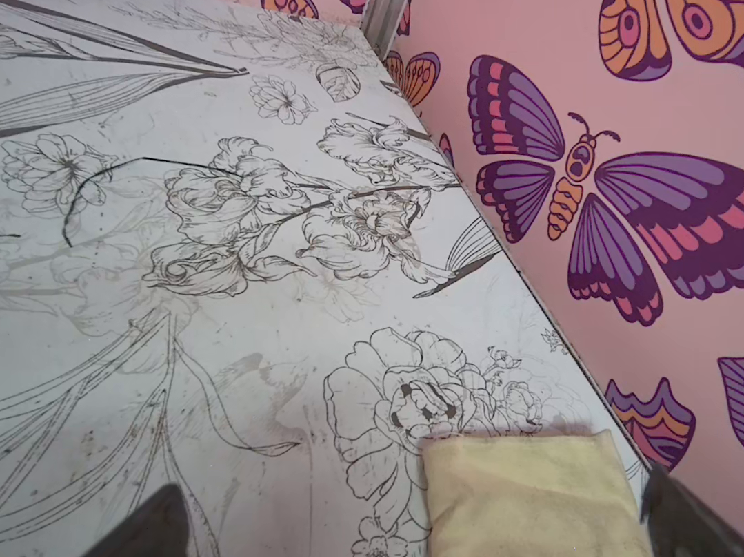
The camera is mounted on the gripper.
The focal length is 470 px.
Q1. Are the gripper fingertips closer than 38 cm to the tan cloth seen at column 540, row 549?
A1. Yes

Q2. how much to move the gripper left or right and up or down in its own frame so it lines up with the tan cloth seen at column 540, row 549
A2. Right: 6.0 cm, then down: 14.1 cm

